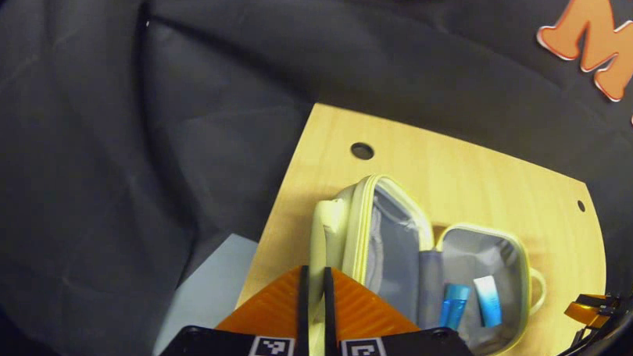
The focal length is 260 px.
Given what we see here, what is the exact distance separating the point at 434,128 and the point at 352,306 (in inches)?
23.82

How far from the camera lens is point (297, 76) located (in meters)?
0.541

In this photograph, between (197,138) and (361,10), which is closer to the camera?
(361,10)

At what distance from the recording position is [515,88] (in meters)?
0.368

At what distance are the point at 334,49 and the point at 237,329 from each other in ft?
1.667

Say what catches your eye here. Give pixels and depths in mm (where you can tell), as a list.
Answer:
- blue bottle (455, 304)
- suitcase (483, 339)
- table (444, 171): 542 mm
- lid (384, 246)
- tube (488, 289): 324 mm

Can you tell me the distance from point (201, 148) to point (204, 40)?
1.184ft

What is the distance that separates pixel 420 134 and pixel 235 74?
517 mm

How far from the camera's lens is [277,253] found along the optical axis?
0.398m

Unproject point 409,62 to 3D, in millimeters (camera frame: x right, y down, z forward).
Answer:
(183, -257, 419)

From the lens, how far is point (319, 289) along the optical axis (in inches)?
5.49

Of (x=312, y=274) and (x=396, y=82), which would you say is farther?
(x=396, y=82)

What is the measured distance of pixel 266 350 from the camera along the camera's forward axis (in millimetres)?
66

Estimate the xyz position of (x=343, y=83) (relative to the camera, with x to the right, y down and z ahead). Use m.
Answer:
(0.061, -0.243, 0.526)

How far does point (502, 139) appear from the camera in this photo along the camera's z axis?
19.80 inches

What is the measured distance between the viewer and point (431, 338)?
0.225 feet

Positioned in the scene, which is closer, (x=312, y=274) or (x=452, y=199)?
(x=312, y=274)

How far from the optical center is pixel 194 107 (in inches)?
23.05
